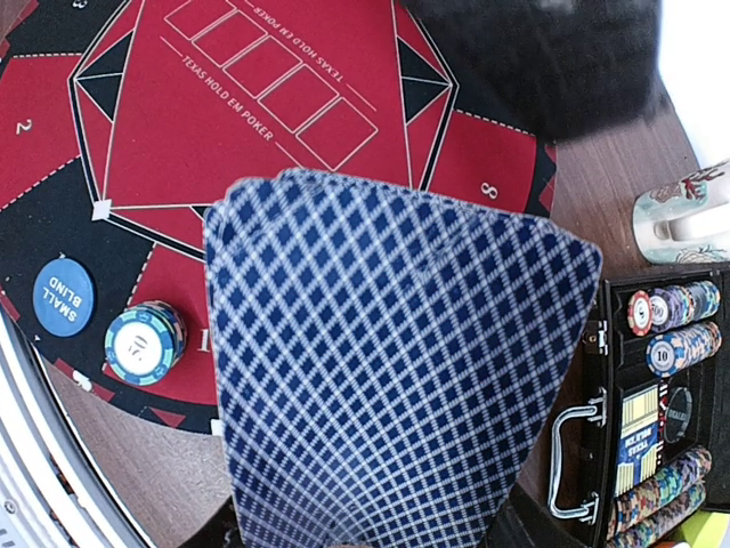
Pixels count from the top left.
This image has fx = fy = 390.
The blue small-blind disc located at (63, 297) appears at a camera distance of 0.187 m.
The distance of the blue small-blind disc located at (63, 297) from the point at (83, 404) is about 0.069 m.
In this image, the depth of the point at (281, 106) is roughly 0.237 m.
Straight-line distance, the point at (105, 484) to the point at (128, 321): 0.124 m.
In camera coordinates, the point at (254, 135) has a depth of 0.231 m.
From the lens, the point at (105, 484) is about 0.186 m away.
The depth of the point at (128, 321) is 0.175 m.
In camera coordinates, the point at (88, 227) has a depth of 0.199 m.
